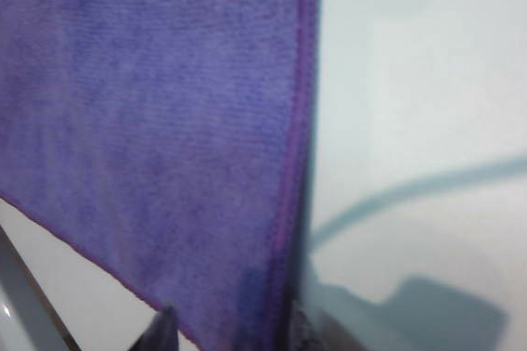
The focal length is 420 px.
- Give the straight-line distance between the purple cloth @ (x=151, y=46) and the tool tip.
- From the end effector fingertips to the purple cloth it is 9.8 cm.
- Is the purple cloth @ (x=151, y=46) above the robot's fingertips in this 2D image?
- Yes.
